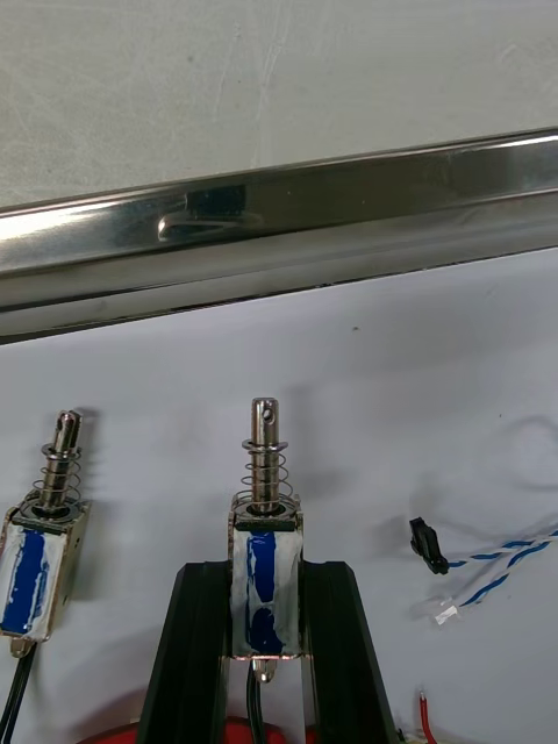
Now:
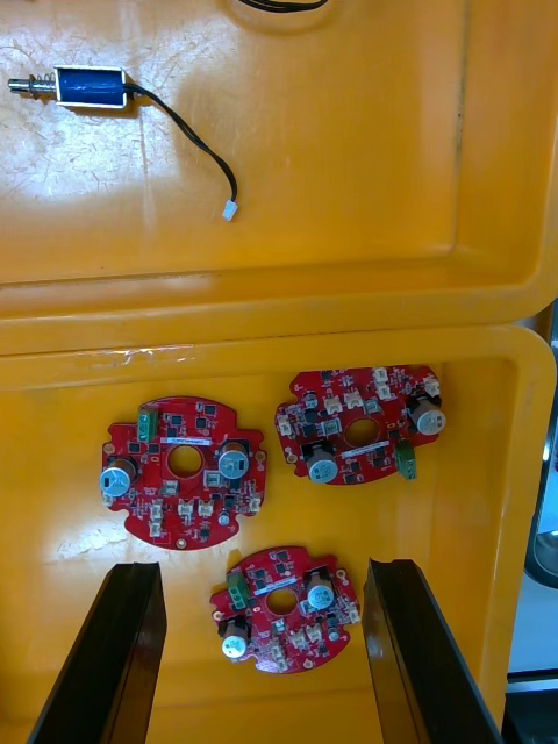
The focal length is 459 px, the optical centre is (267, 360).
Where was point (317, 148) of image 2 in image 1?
out of view
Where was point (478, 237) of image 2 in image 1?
out of view
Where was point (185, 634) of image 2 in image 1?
out of view
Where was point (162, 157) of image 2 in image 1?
out of view
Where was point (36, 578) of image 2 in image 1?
out of view
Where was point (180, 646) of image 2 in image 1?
out of view
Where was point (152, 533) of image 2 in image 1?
out of view
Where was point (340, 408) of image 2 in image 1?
out of view
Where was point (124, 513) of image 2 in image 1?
out of view
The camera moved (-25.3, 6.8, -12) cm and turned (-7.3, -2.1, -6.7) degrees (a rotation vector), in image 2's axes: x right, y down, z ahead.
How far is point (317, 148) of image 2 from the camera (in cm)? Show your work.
In image 1: out of view, so can't triangulate
Depth by eye ≈ 21.8 cm
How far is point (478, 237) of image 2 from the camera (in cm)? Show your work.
In image 1: out of view, so can't triangulate
Depth by eye ≈ 21.4 cm
